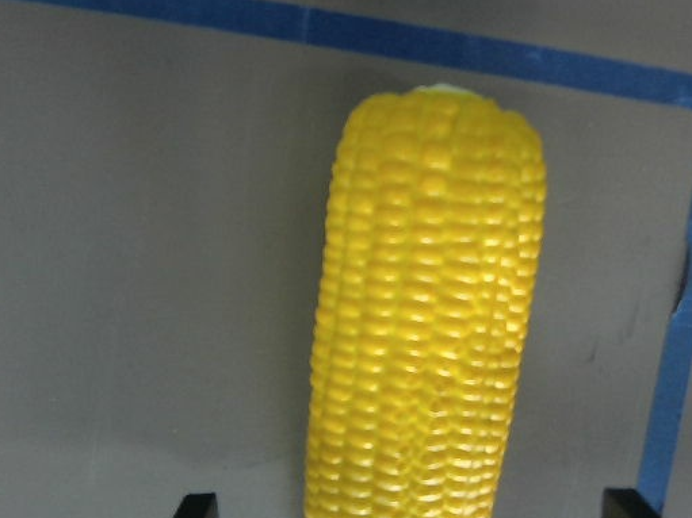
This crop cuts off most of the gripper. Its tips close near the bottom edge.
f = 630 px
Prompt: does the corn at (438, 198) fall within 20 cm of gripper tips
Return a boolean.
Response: True

